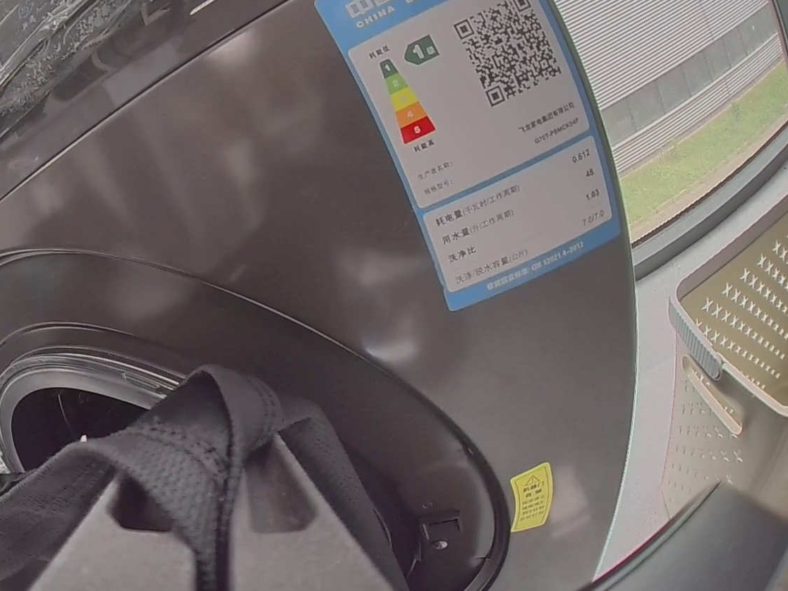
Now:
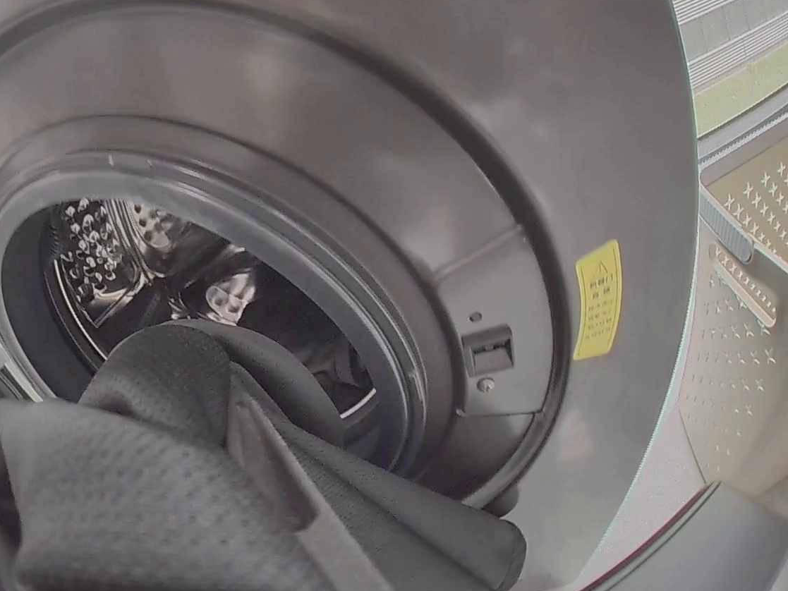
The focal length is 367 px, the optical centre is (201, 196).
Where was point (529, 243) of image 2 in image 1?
[473, 466]
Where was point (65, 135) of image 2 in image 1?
[81, 341]
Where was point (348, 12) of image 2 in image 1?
[333, 318]
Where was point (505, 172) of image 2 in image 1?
[453, 426]
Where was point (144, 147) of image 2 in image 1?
[153, 370]
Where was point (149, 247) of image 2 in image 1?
hidden
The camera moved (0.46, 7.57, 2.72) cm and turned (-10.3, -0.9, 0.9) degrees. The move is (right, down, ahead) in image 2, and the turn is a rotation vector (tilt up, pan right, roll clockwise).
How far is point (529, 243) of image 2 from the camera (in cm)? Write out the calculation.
Same point in image 1: (473, 466)
Lens distortion: too large to triangulate
Depth ≈ 10.1 cm
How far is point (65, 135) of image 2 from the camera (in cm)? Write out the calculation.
Same point in image 1: (81, 341)
Lens distortion: too large to triangulate
Depth ≈ 17.3 cm
